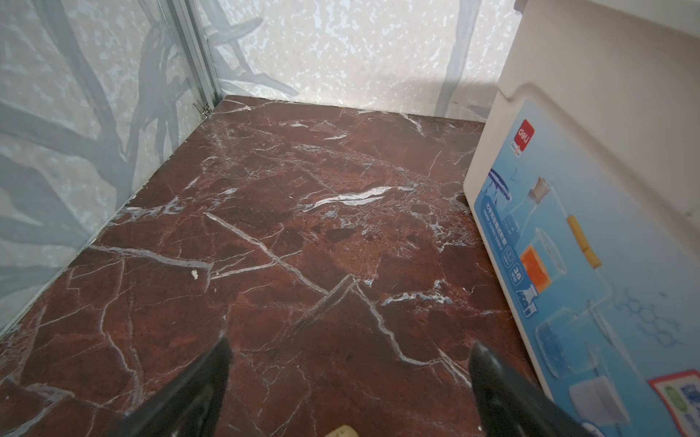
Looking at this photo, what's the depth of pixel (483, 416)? I'd estimate 3.3 inches.
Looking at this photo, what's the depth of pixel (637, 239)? I'd estimate 4.0 inches.
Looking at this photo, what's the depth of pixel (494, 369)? I'd estimate 3.1 inches.
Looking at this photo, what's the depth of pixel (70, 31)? I'd estimate 9.1 inches.
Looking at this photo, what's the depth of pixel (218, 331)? I'd estimate 6.6 inches.
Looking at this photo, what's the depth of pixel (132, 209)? I'd estimate 9.1 inches.
